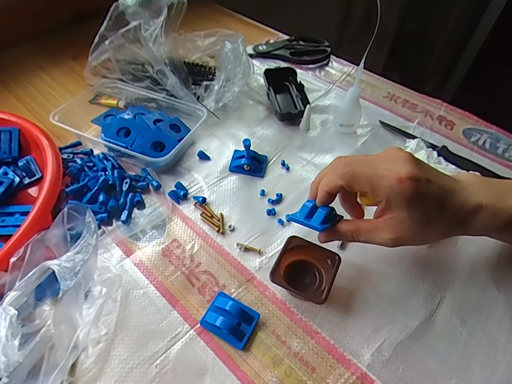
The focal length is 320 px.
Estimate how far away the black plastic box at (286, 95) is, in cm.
46.9
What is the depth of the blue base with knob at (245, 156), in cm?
38.8
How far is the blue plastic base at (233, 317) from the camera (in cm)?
27.8
